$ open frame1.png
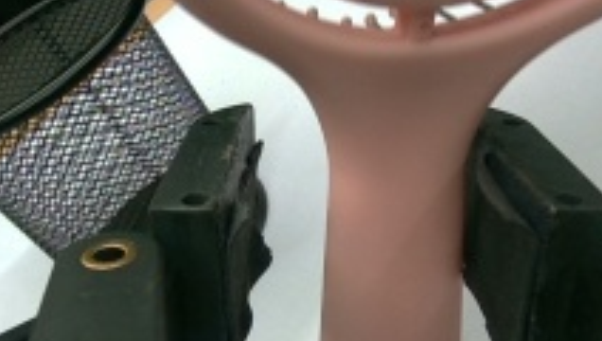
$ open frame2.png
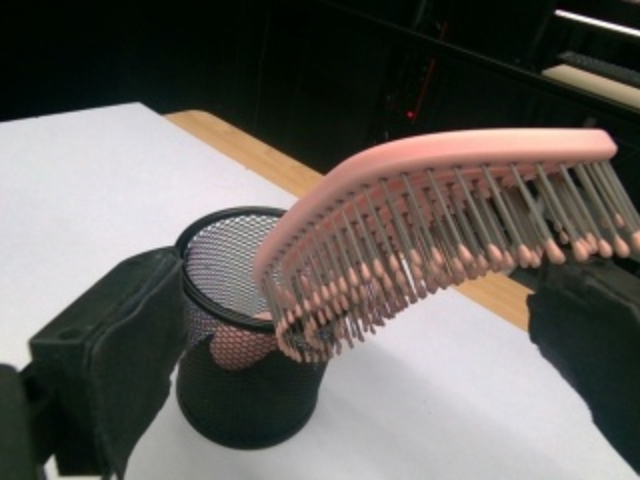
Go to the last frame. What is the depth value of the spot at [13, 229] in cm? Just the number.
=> 32.5
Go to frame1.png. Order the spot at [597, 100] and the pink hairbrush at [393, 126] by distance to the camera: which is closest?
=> pink hairbrush at [393, 126]
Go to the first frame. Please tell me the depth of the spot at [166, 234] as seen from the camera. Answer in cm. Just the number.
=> 7.9
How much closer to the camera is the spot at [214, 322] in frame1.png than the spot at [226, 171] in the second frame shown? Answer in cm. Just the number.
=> 38.3
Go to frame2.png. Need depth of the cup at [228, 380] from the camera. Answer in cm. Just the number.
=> 20.3
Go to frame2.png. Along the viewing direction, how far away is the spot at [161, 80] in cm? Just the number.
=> 131.7
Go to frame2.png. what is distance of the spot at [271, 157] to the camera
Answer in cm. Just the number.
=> 55.5
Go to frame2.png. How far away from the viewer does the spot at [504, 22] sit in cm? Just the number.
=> 157.6
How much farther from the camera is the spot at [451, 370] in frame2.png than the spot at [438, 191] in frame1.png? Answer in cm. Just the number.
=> 21.1
